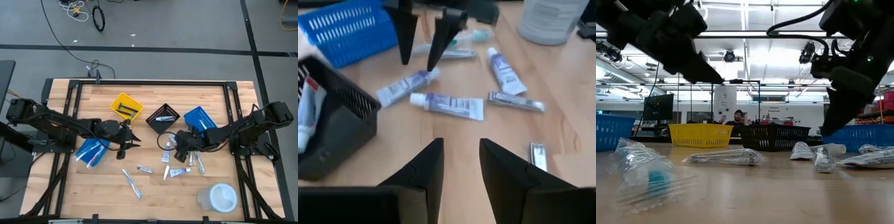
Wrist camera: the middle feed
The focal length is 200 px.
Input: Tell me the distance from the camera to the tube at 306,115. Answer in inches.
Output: 10
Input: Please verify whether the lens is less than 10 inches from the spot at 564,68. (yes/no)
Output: no
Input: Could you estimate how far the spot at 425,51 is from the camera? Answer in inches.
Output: 15
